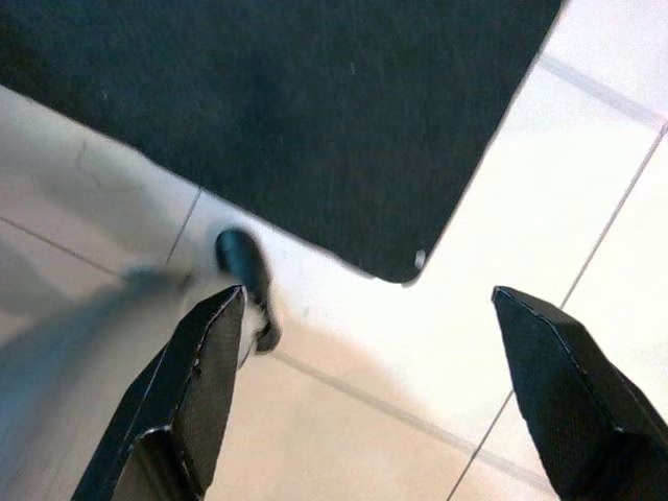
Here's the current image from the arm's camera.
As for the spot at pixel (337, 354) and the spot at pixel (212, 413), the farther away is the spot at pixel (337, 354).
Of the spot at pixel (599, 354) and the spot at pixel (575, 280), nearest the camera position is the spot at pixel (599, 354).
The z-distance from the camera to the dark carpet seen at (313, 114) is 25 inches.
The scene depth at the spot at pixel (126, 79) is 24 inches.
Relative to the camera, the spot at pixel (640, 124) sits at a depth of 27 inches.
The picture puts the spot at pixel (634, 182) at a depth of 27 inches.
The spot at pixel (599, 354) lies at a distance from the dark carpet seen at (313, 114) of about 24 inches.
